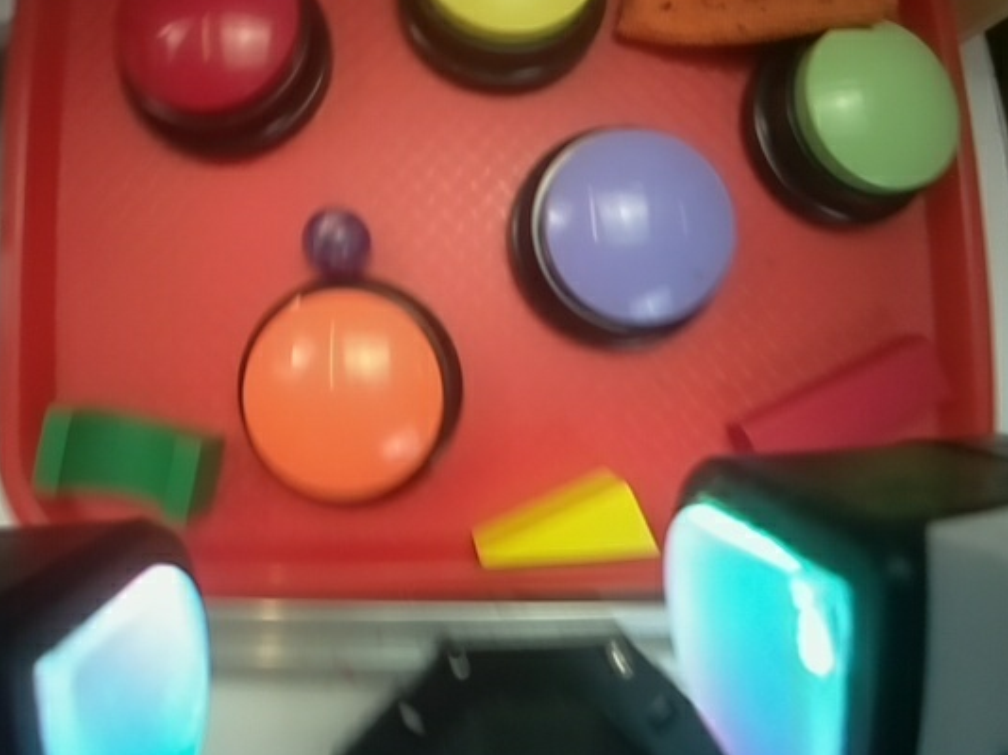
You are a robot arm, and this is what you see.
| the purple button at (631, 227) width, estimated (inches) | 3 |
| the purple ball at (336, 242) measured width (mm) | 25 |
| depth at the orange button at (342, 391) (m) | 0.22 |
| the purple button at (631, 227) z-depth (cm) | 22 |
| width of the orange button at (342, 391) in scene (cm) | 7 |
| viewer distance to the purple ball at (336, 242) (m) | 0.23 |
